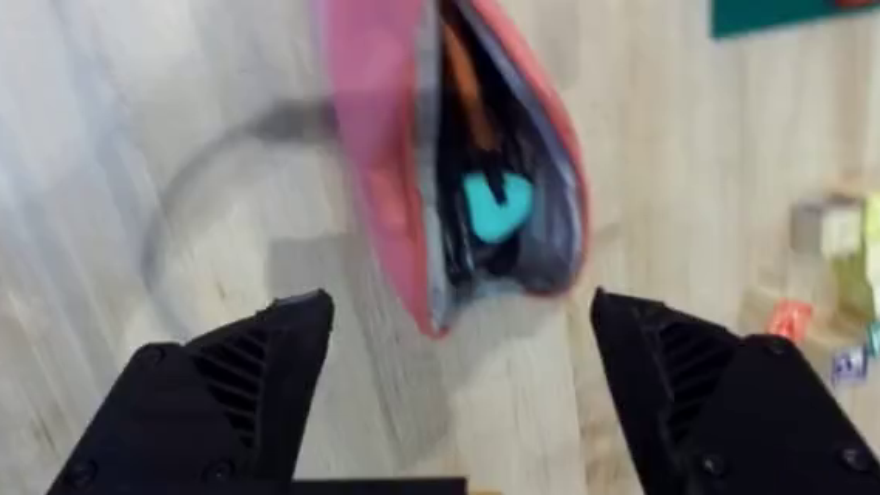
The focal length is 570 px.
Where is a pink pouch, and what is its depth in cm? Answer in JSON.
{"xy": [401, 118], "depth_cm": 25.0}
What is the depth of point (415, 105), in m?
0.24
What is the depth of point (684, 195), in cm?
37.8
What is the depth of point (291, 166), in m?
0.33
